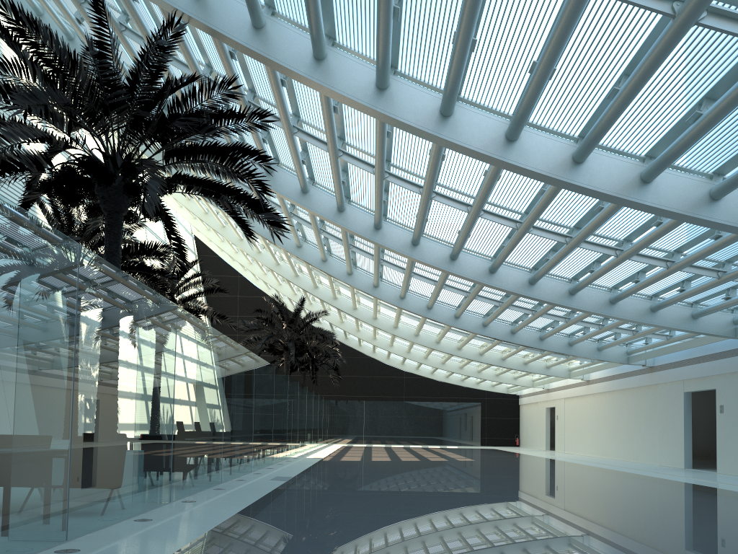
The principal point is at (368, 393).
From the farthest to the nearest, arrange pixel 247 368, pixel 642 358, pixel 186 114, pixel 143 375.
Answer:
pixel 642 358 → pixel 247 368 → pixel 186 114 → pixel 143 375

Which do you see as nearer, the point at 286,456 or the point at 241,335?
the point at 286,456

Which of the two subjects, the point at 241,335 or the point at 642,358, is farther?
the point at 241,335

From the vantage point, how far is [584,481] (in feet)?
45.1

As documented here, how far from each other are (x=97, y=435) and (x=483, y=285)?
10.6 m

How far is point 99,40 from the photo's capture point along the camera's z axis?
8280 millimetres

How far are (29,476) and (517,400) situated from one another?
36.4 meters

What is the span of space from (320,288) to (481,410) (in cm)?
1630

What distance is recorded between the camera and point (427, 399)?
3933 centimetres

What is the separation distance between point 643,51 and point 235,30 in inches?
210

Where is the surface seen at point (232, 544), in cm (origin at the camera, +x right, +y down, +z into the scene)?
(-126, 138, 578)

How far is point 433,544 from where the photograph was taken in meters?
5.93

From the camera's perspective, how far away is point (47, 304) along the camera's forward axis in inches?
201

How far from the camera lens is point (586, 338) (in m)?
19.0

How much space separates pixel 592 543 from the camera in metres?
6.16

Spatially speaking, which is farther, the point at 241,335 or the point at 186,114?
the point at 241,335

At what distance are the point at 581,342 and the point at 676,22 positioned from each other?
15.6 metres

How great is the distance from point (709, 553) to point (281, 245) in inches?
687

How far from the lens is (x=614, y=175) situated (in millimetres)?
8530

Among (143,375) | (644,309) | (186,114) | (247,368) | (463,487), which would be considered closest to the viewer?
(143,375)

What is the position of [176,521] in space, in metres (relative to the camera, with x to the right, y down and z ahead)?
(-2.13, 1.40, 6.94)

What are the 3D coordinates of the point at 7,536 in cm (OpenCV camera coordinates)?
(-265, 104, 460)

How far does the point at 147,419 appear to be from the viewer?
7.42 meters
